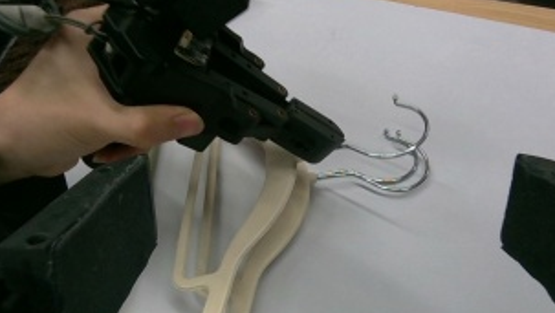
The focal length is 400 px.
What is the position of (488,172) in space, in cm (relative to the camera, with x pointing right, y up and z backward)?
(14.0, -1.1, -25.9)

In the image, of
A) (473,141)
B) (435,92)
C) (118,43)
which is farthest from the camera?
(435,92)

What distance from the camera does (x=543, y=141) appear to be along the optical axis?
271mm

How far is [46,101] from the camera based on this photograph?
0.642 ft

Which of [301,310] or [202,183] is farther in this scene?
[202,183]

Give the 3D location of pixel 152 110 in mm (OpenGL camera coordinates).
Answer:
(-58, 22, -190)

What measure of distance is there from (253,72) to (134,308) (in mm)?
151

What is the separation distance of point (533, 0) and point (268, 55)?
5.747 ft

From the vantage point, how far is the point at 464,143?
281mm

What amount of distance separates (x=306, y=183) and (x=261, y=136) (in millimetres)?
59

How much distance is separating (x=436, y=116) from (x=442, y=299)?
0.153 meters

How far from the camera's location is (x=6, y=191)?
230 mm

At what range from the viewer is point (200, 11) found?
0.181 meters

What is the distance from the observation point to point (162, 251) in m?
0.254

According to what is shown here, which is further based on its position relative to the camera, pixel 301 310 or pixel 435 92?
pixel 435 92

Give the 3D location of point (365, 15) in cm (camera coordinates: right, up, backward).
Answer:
(10.1, 16.2, -44.8)

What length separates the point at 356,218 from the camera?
0.819ft

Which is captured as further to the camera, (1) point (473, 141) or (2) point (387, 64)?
(2) point (387, 64)

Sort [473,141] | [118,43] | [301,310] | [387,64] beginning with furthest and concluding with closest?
[387,64], [473,141], [301,310], [118,43]

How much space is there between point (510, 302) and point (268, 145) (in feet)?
0.585

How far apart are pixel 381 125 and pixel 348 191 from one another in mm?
72

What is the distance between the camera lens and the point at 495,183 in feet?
0.825

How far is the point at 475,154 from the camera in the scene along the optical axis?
0.272m
